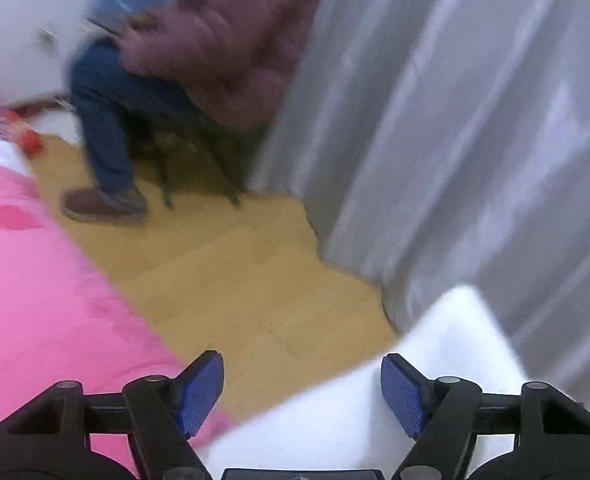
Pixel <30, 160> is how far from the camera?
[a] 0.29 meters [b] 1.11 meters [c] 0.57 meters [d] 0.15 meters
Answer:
[b]
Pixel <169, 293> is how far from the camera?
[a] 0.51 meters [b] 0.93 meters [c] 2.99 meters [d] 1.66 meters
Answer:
[b]
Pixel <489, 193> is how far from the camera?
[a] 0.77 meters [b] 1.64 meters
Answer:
[a]
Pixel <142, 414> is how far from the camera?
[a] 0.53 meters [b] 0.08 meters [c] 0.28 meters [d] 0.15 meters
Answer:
[b]
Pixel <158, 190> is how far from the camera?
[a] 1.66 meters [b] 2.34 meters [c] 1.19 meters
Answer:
[c]
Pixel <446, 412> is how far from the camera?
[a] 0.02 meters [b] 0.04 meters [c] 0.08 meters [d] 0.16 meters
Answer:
[c]
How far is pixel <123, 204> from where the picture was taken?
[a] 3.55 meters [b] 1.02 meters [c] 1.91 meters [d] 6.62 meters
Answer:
[b]
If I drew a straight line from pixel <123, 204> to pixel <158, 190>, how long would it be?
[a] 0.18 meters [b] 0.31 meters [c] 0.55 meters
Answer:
[a]
